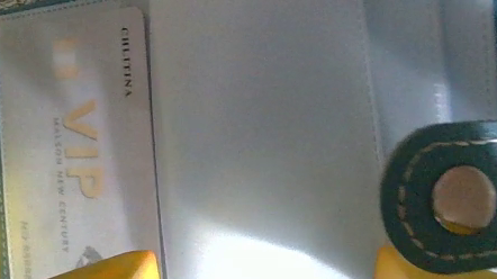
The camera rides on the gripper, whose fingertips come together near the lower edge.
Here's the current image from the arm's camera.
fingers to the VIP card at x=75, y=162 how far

2.5 inches.

